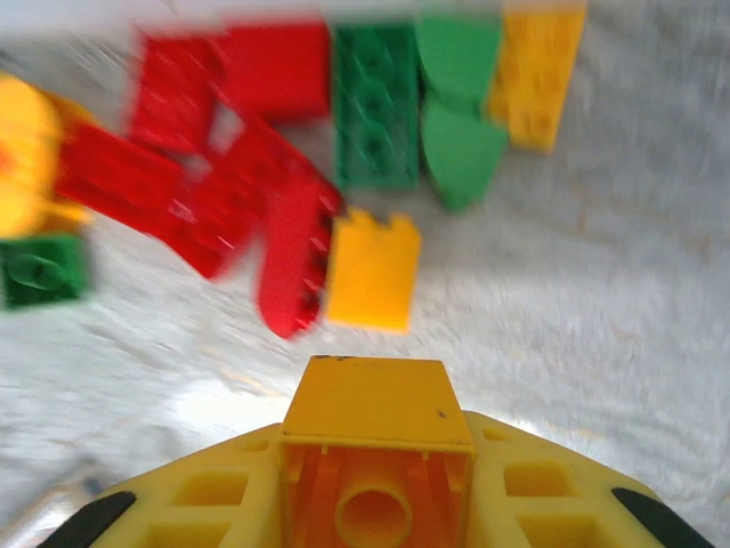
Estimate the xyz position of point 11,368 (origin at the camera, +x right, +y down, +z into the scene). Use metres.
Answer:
(-0.174, 0.046, 0.217)

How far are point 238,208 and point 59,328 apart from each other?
11.6 centimetres

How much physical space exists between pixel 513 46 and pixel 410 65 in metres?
0.04

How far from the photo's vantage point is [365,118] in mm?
169

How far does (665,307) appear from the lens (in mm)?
190

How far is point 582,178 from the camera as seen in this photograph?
0.19m

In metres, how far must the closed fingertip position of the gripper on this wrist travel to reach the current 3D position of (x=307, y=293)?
0.09

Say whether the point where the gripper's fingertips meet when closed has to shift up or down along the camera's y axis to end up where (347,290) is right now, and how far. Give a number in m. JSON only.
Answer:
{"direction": "up", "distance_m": 0.029}

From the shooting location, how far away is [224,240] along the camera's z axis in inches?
7.08

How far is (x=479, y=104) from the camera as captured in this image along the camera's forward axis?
0.16m

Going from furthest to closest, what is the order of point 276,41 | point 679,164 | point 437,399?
point 679,164 → point 276,41 → point 437,399

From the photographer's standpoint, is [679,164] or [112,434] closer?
[679,164]

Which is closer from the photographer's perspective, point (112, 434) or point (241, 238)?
point (241, 238)

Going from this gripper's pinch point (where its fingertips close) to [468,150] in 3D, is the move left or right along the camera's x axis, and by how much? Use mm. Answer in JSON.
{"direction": "right", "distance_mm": 36}

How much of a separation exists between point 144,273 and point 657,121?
23.5 cm

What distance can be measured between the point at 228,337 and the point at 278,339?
24 mm

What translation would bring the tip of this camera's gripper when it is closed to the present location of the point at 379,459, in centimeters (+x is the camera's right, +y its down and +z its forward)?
(0.1, -0.6, -2.2)

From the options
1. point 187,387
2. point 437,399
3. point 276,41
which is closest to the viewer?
point 437,399

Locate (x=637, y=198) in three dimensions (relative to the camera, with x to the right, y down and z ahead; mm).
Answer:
(115, -32, 187)

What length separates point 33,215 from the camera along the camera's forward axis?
0.18 metres

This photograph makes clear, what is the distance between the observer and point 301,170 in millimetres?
175

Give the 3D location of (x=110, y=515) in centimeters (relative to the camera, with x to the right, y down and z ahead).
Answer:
(-3.4, 3.2, 5.8)

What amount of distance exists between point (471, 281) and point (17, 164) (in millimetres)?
191

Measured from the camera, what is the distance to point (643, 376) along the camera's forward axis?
193 mm

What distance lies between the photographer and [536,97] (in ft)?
0.58

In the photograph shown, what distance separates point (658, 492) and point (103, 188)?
0.27 meters

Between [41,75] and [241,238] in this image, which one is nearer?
[241,238]
